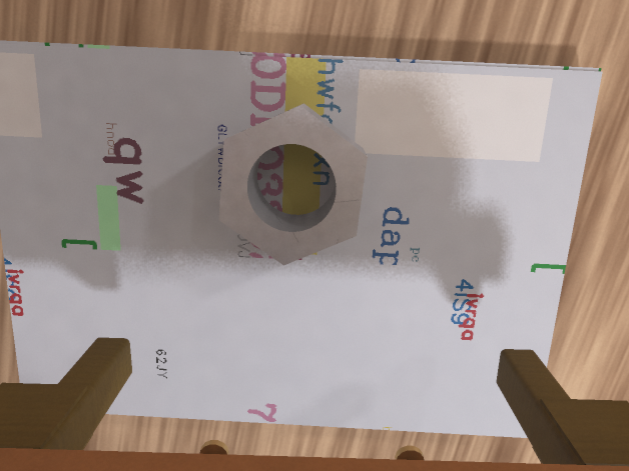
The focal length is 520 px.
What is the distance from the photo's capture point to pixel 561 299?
185mm

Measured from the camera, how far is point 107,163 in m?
0.162

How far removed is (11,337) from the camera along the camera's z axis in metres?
0.196

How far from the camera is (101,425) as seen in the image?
205 mm

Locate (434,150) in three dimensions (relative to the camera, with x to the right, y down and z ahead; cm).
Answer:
(3.6, -2.6, 15.8)

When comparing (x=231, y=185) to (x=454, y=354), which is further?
(x=454, y=354)

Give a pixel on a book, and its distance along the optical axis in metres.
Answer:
(326, 317), 0.174 metres

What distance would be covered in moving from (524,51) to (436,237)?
0.064 meters

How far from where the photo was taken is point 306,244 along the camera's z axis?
5.73 inches

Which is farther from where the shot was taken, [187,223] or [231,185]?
[187,223]

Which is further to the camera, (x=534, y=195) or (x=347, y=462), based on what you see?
(x=534, y=195)

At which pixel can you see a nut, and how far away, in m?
(272,222), 0.149 m

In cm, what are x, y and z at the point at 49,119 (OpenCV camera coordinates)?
(-8.1, -3.5, 15.9)

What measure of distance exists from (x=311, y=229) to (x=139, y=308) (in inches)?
2.78

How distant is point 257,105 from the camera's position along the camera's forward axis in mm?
156

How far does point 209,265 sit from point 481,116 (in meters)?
0.096

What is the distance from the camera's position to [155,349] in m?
0.179

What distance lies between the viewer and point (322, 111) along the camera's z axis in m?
0.155

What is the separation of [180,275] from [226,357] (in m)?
0.033
